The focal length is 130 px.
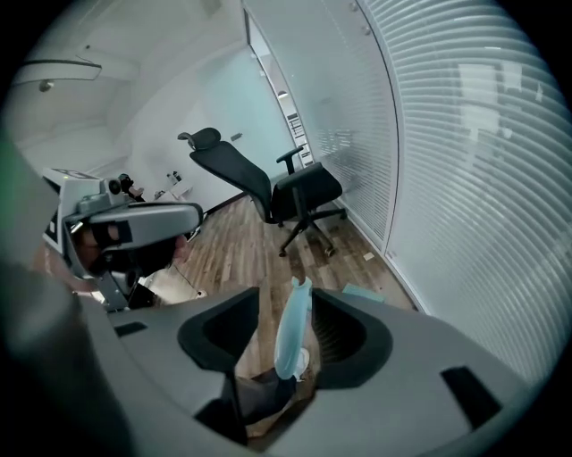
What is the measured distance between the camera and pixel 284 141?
204.9 centimetres

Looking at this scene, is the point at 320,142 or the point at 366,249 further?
the point at 320,142

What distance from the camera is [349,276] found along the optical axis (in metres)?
0.78

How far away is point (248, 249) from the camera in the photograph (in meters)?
1.37

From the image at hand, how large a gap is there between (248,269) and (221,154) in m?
0.94

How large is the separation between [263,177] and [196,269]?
4.577ft

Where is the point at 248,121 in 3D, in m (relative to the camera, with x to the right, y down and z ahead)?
(-0.591, -1.612, 1.779)

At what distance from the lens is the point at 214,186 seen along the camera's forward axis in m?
2.32

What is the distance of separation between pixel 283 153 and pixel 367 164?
187.2 centimetres

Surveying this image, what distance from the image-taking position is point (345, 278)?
0.79m

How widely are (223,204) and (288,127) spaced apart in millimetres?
1899

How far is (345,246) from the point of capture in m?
0.96

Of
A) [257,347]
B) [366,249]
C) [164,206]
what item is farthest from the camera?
[366,249]

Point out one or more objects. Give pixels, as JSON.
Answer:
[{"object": "pan", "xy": [362, 294]}]

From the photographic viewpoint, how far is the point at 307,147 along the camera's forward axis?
7.924 feet

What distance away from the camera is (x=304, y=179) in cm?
61.9

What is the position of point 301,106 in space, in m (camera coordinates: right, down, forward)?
(0.135, -1.046, 0.968)

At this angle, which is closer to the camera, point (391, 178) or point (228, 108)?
point (391, 178)
